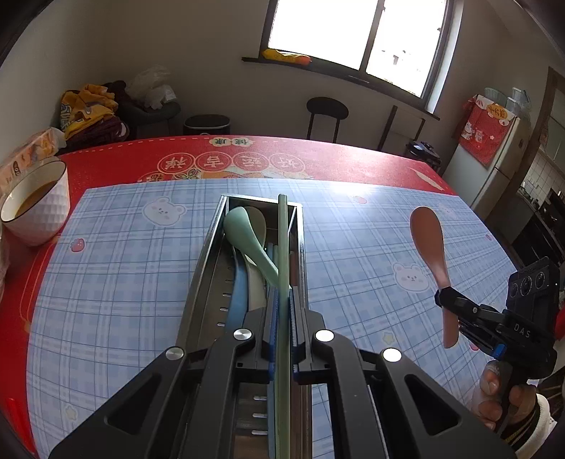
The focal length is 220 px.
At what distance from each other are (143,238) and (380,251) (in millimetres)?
316

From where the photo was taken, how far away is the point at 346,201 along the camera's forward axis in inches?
14.46

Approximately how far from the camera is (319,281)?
0.237m

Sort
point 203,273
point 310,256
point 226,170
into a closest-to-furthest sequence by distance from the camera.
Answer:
point 203,273 < point 310,256 < point 226,170

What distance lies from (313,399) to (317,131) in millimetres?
1321

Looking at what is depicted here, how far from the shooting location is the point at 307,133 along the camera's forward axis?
4.094 feet

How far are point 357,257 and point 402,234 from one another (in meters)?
0.123

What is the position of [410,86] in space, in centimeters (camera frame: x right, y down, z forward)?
(101.4, -114.4, 125.5)

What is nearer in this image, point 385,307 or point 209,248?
point 209,248

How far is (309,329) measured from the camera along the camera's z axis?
0.278ft

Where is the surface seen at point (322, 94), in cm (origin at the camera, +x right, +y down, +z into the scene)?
(23.1, -78.6, 109.9)

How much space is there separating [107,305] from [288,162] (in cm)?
39.4

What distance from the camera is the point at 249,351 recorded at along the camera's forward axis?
0.075 metres

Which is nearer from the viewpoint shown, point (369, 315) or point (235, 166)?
point (369, 315)

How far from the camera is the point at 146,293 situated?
18.4 cm

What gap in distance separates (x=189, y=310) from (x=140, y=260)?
0.373 feet

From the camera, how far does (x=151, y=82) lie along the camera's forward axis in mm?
655

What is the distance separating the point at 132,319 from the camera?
0.527 feet

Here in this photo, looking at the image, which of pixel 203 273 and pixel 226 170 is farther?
pixel 226 170

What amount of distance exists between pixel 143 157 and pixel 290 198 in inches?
12.41

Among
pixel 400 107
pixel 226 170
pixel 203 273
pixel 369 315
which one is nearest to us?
pixel 203 273

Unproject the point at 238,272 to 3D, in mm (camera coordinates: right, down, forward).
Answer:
(-41, 41, 204)

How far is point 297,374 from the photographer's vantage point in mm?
65
